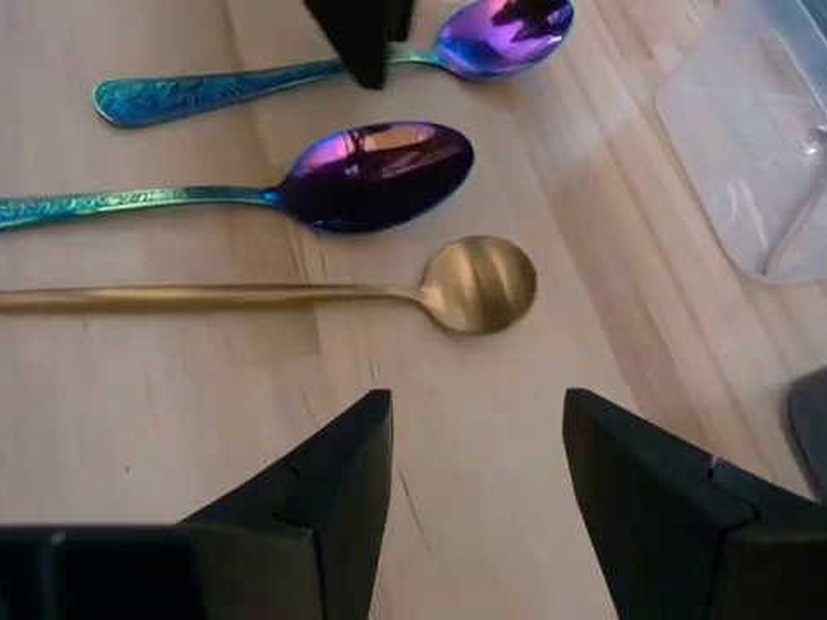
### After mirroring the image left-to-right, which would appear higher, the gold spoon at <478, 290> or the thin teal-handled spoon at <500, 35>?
the thin teal-handled spoon

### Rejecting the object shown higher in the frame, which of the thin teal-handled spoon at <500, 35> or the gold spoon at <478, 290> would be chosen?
the gold spoon

